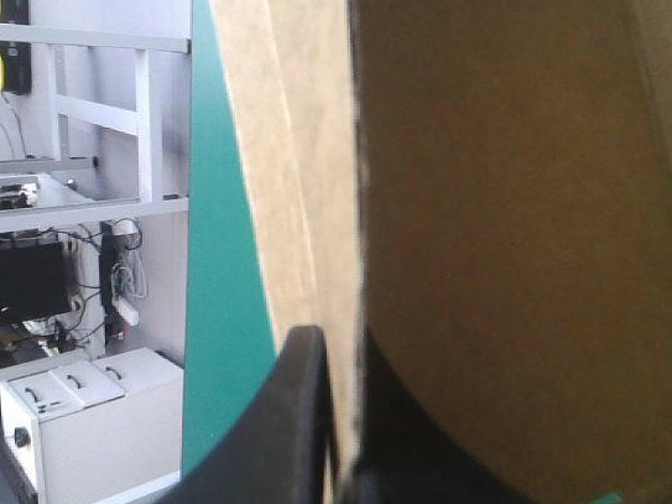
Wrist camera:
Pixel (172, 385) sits 1.61 m from the camera.
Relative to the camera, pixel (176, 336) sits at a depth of 1.63 m.
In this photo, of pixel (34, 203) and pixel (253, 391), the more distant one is pixel (34, 203).
